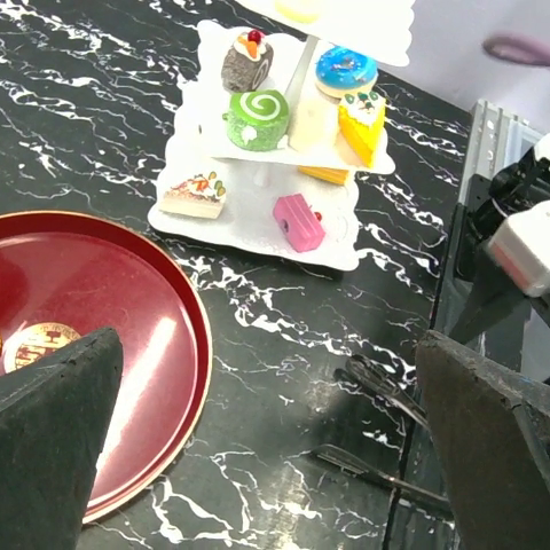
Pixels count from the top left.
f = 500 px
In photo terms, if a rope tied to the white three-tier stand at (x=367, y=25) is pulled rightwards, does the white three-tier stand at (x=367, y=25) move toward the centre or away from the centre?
Away from the centre
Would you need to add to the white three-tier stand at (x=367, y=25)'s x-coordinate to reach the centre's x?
No
